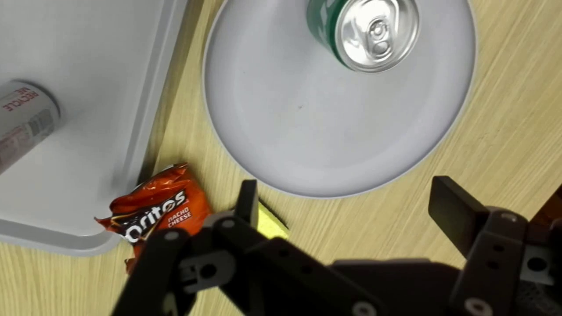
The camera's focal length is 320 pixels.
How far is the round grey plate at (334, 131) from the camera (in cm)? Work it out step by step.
True size ~ 26.4 cm
Edge pixels: (206, 99), (465, 99)
Apparent size = 465 - 206 = 259 px
Distance = focal length * true size / apparent size = 320 * 26.4 / 259 = 32.6 cm
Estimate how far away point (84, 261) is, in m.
0.422
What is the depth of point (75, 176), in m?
0.352
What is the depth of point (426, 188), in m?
0.405
